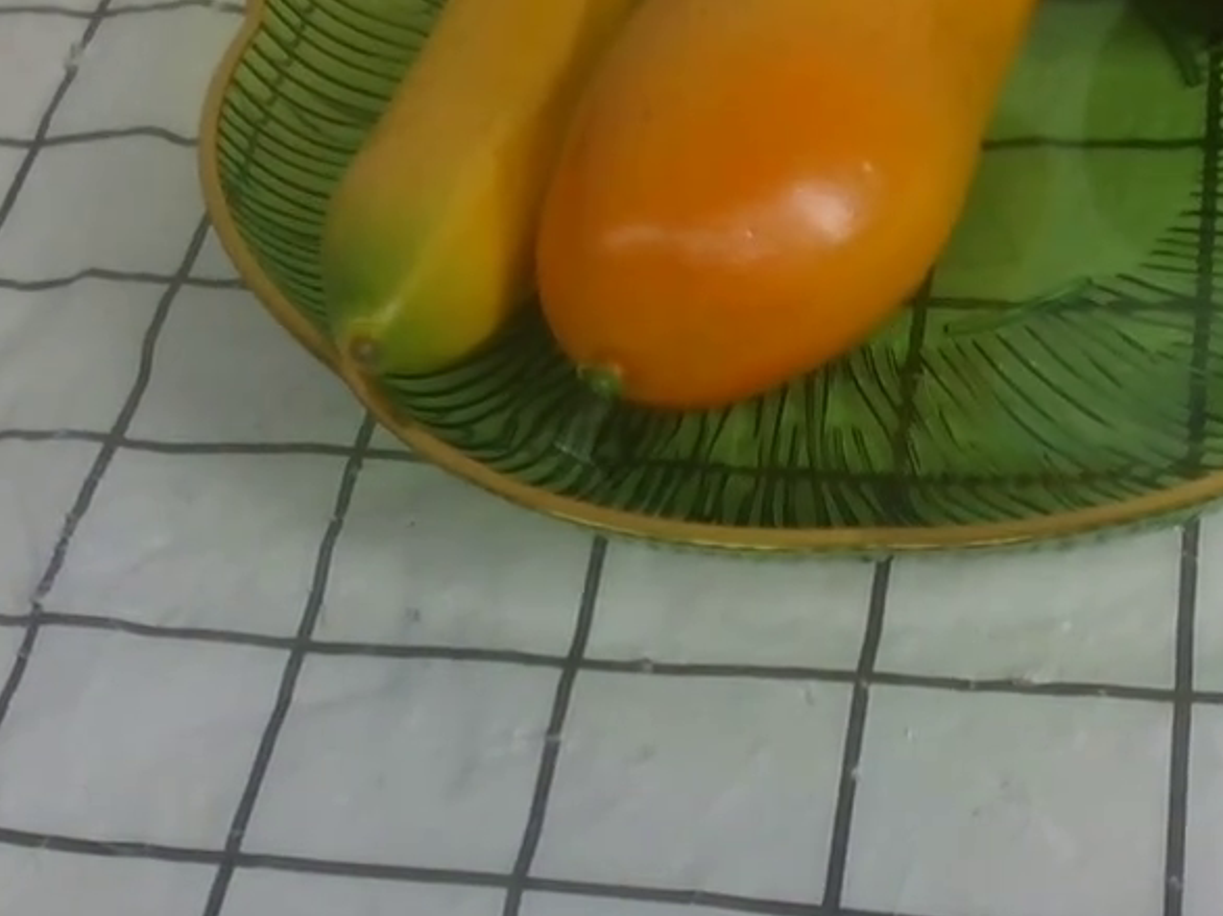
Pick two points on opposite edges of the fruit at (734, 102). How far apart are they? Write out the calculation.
Physical size ≈ 6.3 cm
Endpoints: (606, 55), (966, 187)
Size in the image = √((966 − 606)² + (187 − 55)²) = 383 px
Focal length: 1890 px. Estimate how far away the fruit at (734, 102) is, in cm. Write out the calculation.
Distance = focal length × physical size / size in the image = 1890 × 6.3 / 383 = 31.1 cm
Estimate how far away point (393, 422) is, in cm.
28.7
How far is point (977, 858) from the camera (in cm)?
27.4
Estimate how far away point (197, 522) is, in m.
0.34
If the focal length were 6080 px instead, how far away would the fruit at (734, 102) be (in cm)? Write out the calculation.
Distance = focal length × physical size / size in the image = 6080 × 6.3 / 383 = 100.0 cm
